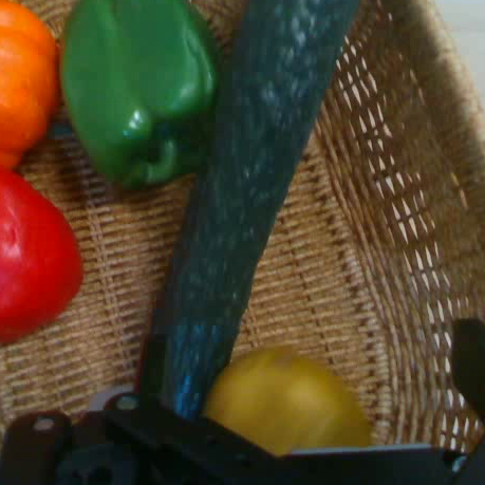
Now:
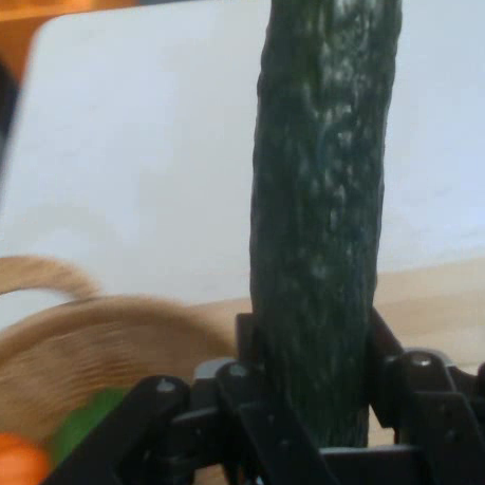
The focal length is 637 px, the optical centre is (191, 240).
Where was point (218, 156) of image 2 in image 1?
out of view
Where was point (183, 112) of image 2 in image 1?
out of view
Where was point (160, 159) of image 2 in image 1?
out of view
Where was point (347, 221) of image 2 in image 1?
moved
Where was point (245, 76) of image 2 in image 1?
out of view
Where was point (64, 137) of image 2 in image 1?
out of view
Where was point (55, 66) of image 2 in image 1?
out of view
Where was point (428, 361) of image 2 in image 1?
on the gripper
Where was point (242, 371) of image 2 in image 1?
on the gripper
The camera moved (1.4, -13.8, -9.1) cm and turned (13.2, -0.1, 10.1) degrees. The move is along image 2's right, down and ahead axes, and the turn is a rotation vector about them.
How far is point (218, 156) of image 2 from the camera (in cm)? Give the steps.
Match in image 1: out of view, so can't triangulate
Depth ≈ 51.2 cm
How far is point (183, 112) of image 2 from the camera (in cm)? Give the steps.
Match in image 1: out of view, so can't triangulate
Depth ≈ 53.5 cm
